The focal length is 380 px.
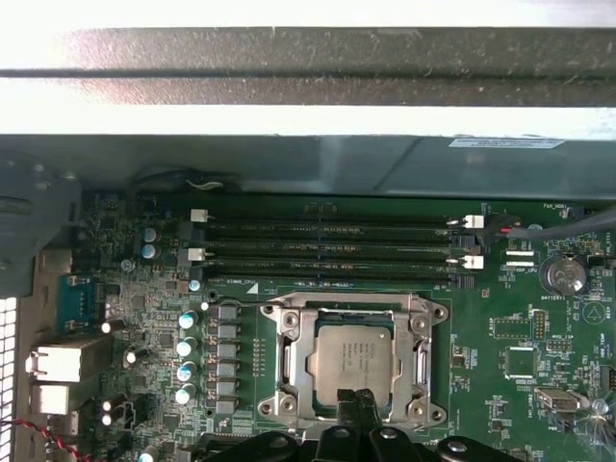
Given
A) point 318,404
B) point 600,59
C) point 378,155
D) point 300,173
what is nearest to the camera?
point 600,59

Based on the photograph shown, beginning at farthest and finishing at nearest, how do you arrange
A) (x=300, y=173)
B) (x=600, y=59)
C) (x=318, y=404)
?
(x=318, y=404), (x=300, y=173), (x=600, y=59)

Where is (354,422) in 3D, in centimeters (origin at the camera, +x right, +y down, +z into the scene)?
(1.5, 5.9, 12.0)

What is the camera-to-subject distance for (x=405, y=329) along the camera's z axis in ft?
0.666

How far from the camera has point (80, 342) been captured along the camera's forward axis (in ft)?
0.653

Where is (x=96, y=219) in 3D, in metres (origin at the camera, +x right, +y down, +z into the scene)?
(-0.122, -0.009, 0.219)

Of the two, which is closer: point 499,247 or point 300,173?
point 300,173

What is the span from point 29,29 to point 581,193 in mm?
219

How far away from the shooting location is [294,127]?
6.6 centimetres

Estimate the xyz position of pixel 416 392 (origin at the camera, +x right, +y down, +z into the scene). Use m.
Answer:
(0.058, 0.084, 0.203)

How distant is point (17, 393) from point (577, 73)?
0.244 metres

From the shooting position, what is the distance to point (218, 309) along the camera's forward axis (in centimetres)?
21.3

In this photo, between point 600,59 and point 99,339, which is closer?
point 600,59

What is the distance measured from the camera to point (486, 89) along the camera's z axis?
0.064 meters

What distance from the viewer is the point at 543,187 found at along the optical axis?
17.4 cm

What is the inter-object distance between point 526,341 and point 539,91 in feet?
0.606

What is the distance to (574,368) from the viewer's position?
207mm

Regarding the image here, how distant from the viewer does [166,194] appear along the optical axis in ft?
0.713

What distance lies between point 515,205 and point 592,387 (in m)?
0.107

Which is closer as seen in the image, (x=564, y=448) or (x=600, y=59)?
(x=600, y=59)

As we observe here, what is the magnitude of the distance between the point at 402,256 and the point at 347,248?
30 millimetres

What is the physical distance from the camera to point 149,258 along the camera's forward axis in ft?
0.713

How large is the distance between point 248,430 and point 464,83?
20.9cm
